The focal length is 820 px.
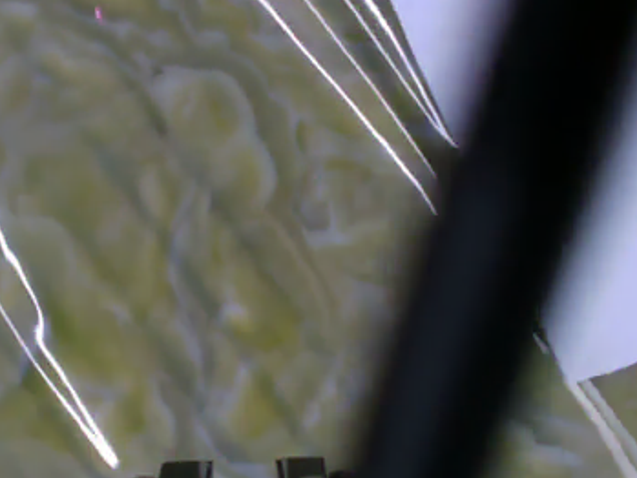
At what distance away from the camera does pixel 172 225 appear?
1.596 feet

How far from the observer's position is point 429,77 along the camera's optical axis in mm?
480

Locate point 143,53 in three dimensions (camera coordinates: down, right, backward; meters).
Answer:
(-0.108, -0.102, -0.478)

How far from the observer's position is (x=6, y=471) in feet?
1.619

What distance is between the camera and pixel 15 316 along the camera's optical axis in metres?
0.489

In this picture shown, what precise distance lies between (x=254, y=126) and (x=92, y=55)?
104 mm

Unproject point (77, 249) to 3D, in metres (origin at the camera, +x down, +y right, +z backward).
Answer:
(0.006, -0.145, -0.487)

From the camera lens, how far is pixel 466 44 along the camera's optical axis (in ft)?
1.568

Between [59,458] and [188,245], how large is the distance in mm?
155

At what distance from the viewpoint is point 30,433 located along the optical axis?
0.493 metres

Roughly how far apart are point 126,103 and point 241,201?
0.293ft

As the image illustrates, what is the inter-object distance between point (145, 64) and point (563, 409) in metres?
0.315

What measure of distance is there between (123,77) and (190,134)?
52 mm

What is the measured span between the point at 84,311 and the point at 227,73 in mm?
165

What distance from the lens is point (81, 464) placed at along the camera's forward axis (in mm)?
494

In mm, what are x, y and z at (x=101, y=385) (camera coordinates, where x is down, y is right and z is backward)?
(90, -132, -492)

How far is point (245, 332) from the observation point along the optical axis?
49.1 cm

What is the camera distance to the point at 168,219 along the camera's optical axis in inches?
19.14
